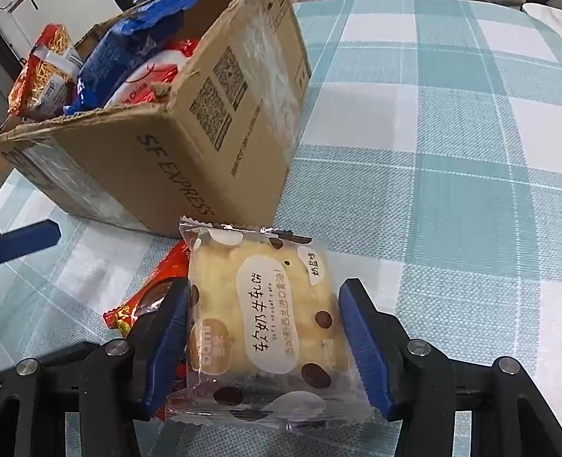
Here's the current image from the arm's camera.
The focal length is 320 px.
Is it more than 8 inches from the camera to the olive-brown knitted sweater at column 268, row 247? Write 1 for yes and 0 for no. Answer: I can't find the olive-brown knitted sweater in this picture.
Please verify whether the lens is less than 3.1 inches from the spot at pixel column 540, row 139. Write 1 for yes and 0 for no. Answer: 0
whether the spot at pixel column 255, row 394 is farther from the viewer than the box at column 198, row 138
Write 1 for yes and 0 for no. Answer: 0
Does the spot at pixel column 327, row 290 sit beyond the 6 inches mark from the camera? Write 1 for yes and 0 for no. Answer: 0
